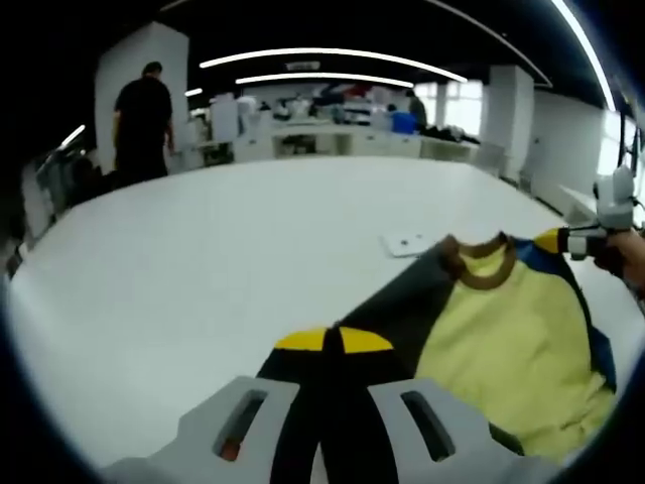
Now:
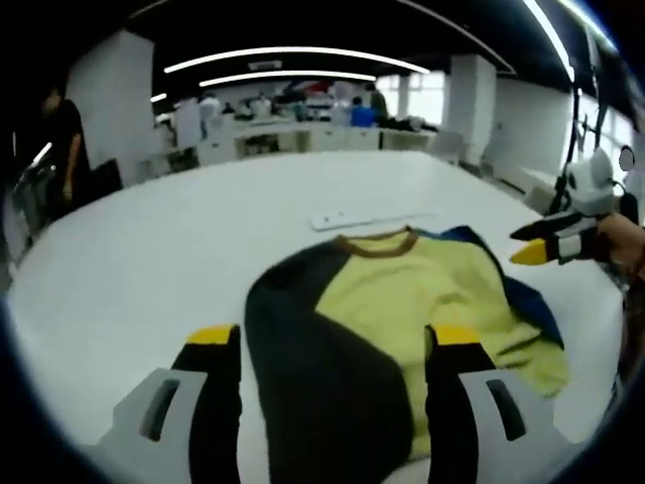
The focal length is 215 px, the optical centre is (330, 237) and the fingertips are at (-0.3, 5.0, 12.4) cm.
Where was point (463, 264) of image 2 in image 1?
[553, 303]
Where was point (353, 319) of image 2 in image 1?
[456, 381]
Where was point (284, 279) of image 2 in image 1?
[374, 323]
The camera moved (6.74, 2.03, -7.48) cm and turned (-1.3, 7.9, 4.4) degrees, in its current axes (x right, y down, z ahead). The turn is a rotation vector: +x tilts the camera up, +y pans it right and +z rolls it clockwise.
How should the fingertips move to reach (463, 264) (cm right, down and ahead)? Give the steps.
Match in image 1: (553, 303)
Lens distortion: too large to triangulate
Estimated depth: about 26.1 cm
Right of the camera: about 18.8 cm
Down from the camera: about 3.8 cm
Offset = (right, down, depth) - fingertips = (18.8, 3.8, 26.1) - (-0.3, 5.0, 12.4) = (19.1, -1.2, 13.7) cm
Between the fingers? no
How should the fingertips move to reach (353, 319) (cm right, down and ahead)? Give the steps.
Match in image 1: (456, 381)
Lens distortion: too large to triangulate
Estimated depth: about 20.7 cm
Right of the camera: about 2.3 cm
Down from the camera: about 8.3 cm
Offset = (right, down, depth) - fingertips = (2.3, 8.3, 20.7) - (-0.3, 5.0, 12.4) = (2.6, 3.3, 8.3) cm
Between the fingers? no
